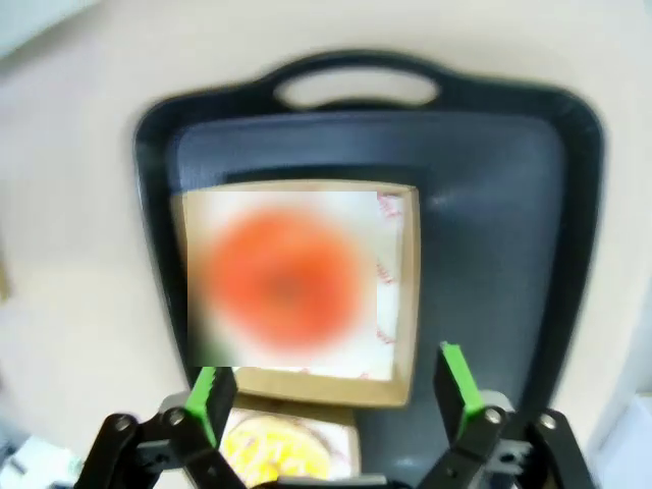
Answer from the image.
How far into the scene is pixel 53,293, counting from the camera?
~30.2 cm
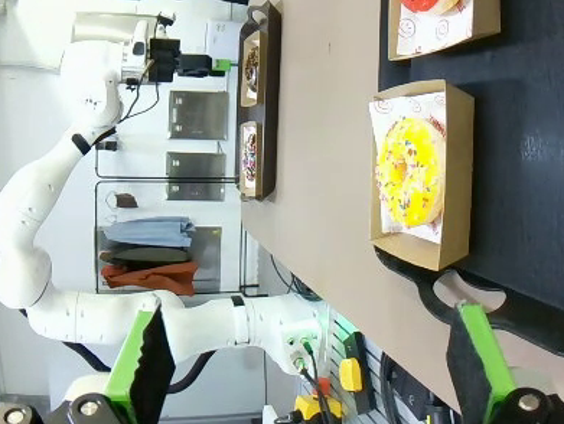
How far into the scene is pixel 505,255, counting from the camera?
~34.8 cm
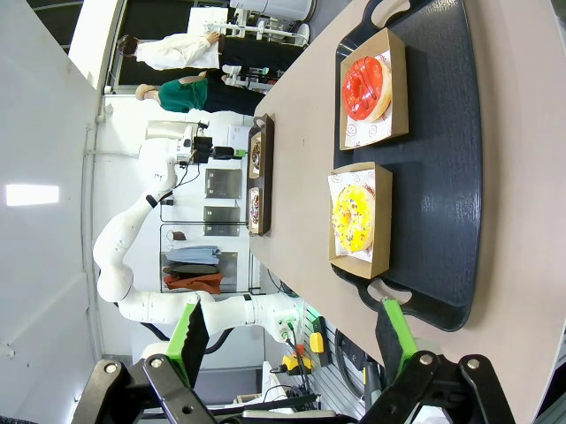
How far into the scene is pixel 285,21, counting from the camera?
~307.6 cm
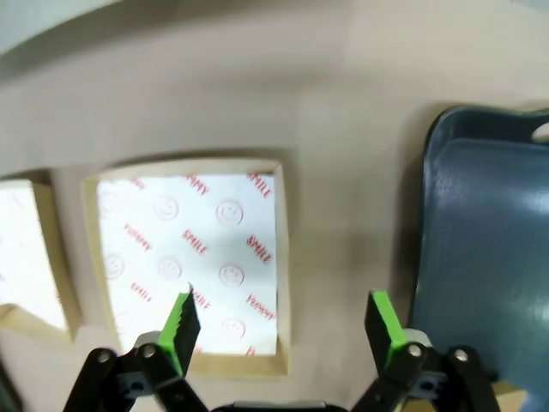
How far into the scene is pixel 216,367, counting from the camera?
~21.8 cm
